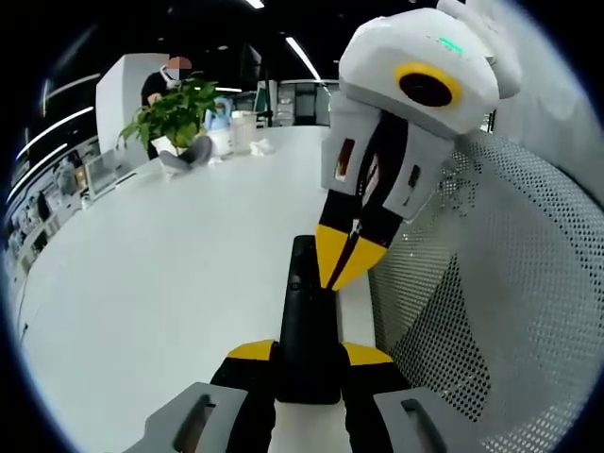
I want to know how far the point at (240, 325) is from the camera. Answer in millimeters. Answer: About 138 mm from the camera.
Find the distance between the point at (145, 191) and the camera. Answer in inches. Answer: Depth: 15.4 in.
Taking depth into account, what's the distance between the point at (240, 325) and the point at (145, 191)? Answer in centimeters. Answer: Roughly 52.5 cm in a straight line.
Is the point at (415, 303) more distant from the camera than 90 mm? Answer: Yes.
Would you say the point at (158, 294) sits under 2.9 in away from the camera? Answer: No.
